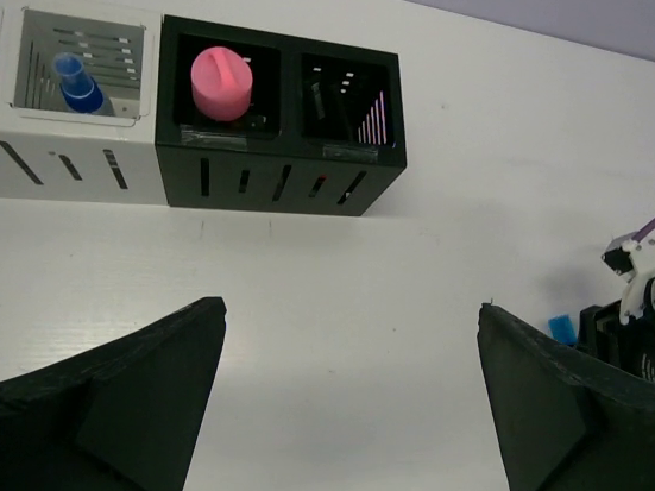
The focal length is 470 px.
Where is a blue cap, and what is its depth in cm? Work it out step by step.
Position in the image: (76, 85)
Edge pixels: (59, 54), (92, 112)
Size in pixels = √((92 − 59)² + (112 − 54)²) = 67 px
Physical size ≈ 4.2 cm
Distance from the camera = focal length × physical size ÷ size in pixels = 470 × 4.2 ÷ 67 = 29.5 cm
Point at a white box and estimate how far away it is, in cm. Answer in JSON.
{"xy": [58, 165], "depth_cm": 34.1}
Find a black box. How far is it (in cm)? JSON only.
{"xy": [243, 183], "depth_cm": 39.3}
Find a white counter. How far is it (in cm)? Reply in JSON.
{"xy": [379, 278], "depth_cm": 48.6}
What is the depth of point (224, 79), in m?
0.321
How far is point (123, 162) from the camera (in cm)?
34.3
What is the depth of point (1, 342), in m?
0.369
